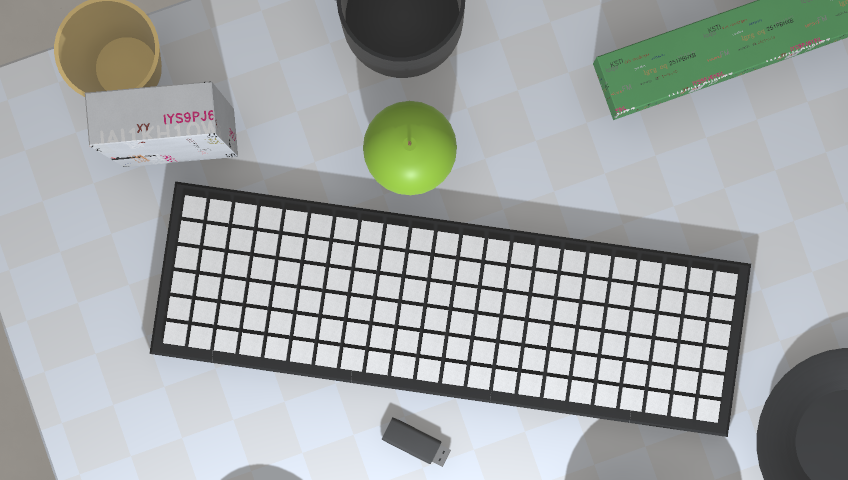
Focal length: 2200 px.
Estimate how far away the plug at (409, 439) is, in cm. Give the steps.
Real span ~ 5.0 cm
Opposite edges: (387, 428), (446, 458)
Apparent span = sqrt((446 - 387)**2 + (458 - 428)**2) = 66 px
Distance = focal length * real span / apparent span = 2200 * 5.0 / 66 = 166.7 cm
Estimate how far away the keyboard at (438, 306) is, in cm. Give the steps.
Real span ~ 43.3 cm
Opposite edges: (162, 267), (739, 350)
Apparent span = sqrt((739 - 162)**2 + (350 - 267)**2) = 583 px
Distance = focal length * real span / apparent span = 2200 * 43.3 / 583 = 163.4 cm
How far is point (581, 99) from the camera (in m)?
1.656
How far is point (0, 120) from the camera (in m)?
1.656
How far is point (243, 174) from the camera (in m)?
1.654
